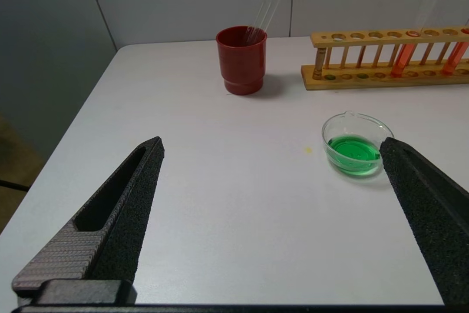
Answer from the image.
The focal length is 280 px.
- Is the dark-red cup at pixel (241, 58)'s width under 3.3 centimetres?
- no
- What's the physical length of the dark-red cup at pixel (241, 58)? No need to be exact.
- 11 centimetres
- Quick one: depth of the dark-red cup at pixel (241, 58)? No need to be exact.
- 43 centimetres
